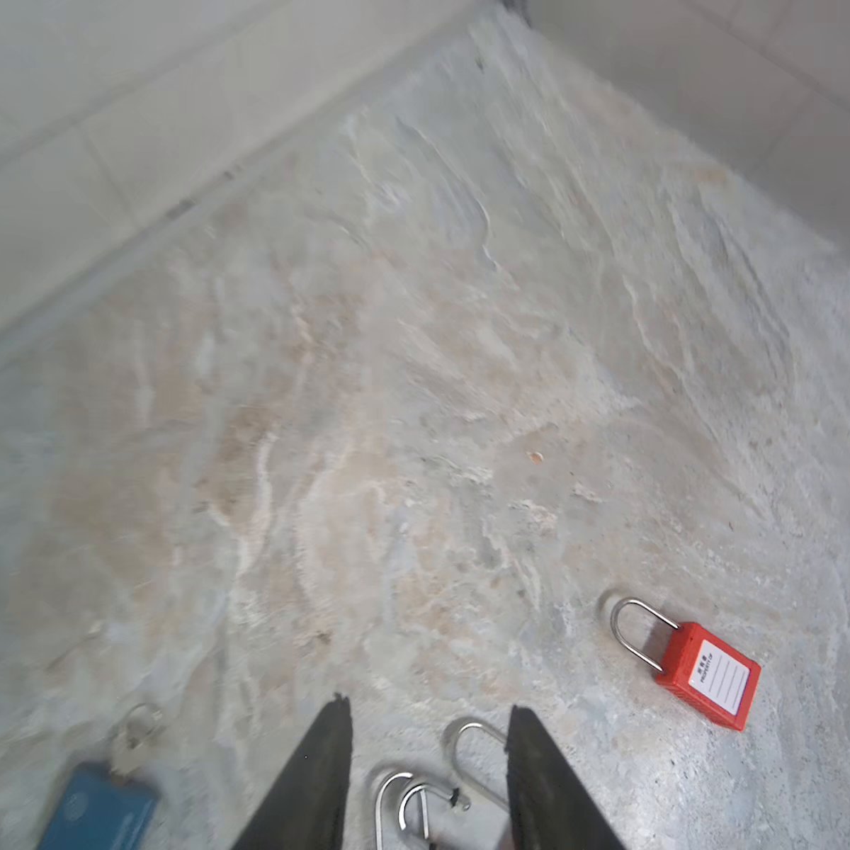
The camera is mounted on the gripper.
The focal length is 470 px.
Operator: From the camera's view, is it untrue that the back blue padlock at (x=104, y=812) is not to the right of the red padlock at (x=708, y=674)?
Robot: no
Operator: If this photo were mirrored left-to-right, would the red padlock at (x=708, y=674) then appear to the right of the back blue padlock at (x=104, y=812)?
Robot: no
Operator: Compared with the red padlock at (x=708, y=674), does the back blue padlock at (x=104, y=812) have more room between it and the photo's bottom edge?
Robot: no
